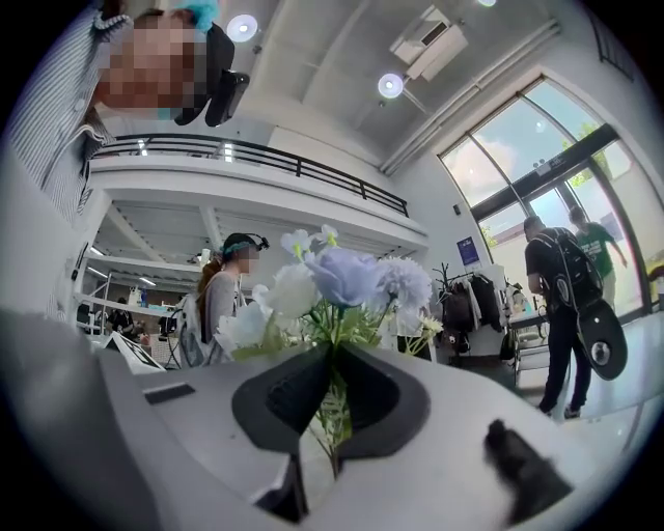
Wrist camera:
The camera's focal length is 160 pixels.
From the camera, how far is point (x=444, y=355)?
2284 millimeters or so.

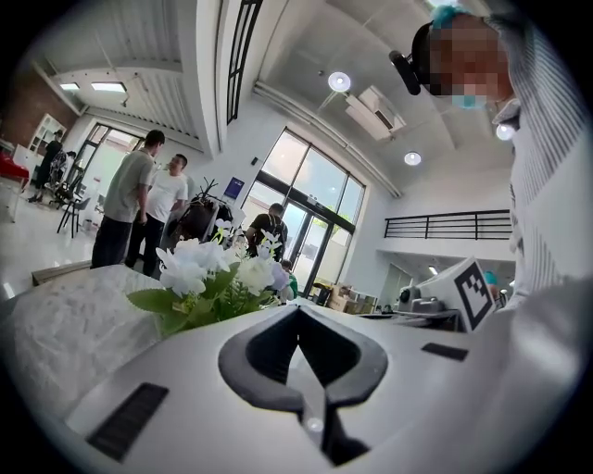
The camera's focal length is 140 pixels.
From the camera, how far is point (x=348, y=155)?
4216 millimeters or so.

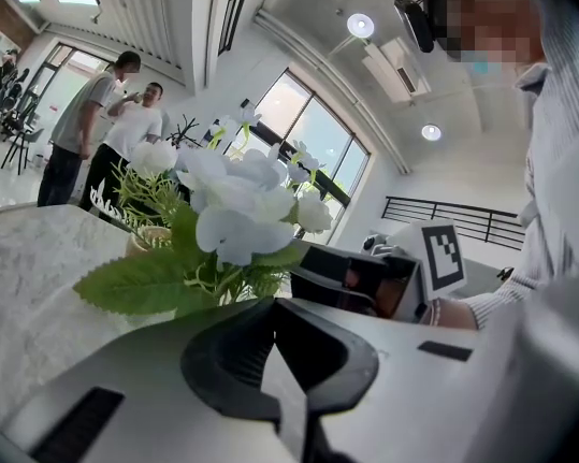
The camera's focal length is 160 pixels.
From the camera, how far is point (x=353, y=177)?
4659 millimeters or so.

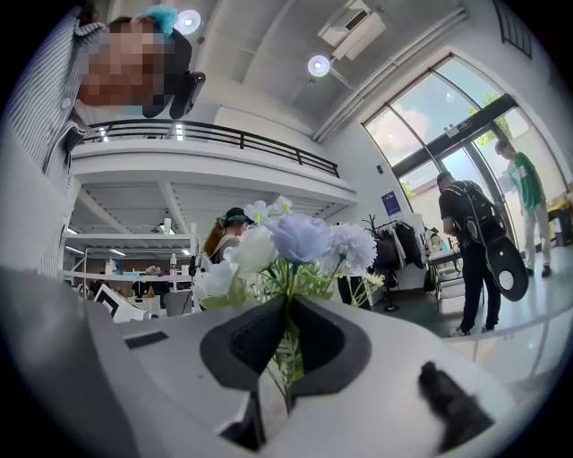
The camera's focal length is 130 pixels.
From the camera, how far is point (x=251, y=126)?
2848 millimeters or so.

